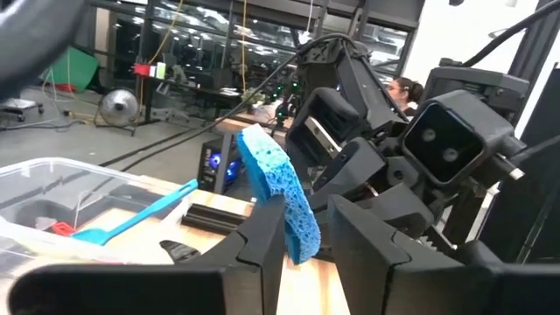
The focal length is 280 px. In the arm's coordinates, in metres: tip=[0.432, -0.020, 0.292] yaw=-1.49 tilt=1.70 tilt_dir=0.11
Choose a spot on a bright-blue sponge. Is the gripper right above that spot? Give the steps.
Bright-blue sponge: at (273, 178)
Going straight down, the gripper lands at: (305, 222)
Error right in the picture ≈ -0.015 m
Error up in the picture ≈ -0.003 m
Picture right, in the arm's axes = (cos(yaw), sin(yaw)) = (cos(-1.49), sin(-1.49)) = (0.081, -0.997)
Picture up, in the arm's axes = (-sin(yaw), cos(yaw)) = (0.997, 0.081)
Move = error right * picture right + error up * picture up = -0.015 * (0.081, -0.997) + (-0.003) * (0.997, 0.081) = (-0.004, 0.015) m
Goal = tip + move = (0.432, -0.020) + (-0.004, 0.015) = (0.428, -0.005) m
Distance to move = sqrt((-0.004)^2 + 0.015^2) = 0.016 m
Lined up (within 0.02 m)? 0.016 < 0.02, so yes
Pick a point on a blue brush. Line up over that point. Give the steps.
Blue brush: at (98, 236)
Going straight down, the gripper lands at: (305, 222)
Error right in the picture ≈ -0.247 m
Error up in the picture ≈ 0.272 m (measured in the arm's xy plane; from this camera angle, the point appears below the landing spot)
Picture right, in the arm's axes = (cos(yaw), sin(yaw)) = (cos(-1.49), sin(-1.49)) = (0.081, -0.997)
Picture up, in the arm's axes = (-sin(yaw), cos(yaw)) = (0.997, 0.081)
Move = error right * picture right + error up * picture up = -0.247 * (0.081, -0.997) + 0.272 * (0.997, 0.081) = (0.251, 0.268) m
Goal = tip + move = (0.432, -0.020) + (0.251, 0.268) = (0.683, 0.248) m
Distance to move = sqrt(0.251^2 + 0.268^2) = 0.367 m
Already lined up (within 0.02 m)? 0.367 >= 0.02, so no
